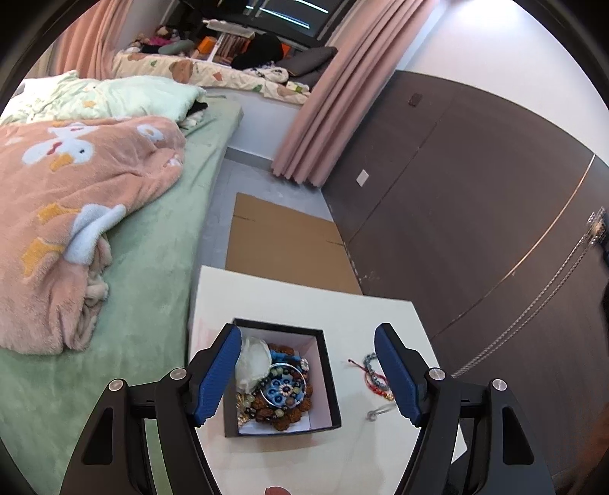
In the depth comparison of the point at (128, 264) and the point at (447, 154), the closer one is the point at (128, 264).
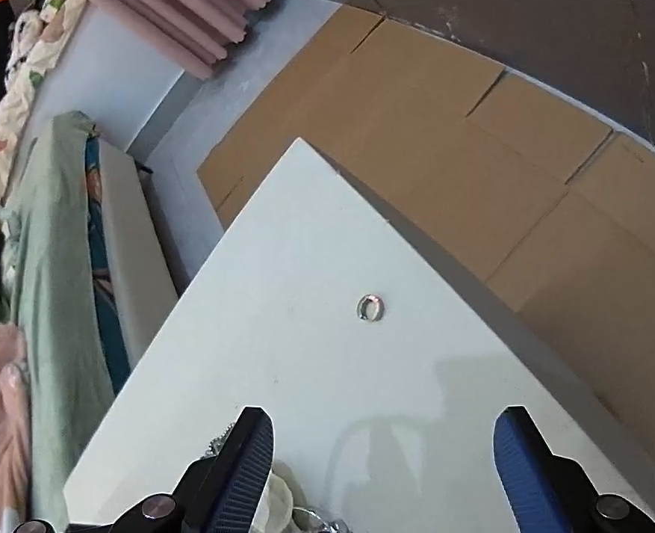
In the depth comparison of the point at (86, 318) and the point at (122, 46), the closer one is the point at (86, 318).
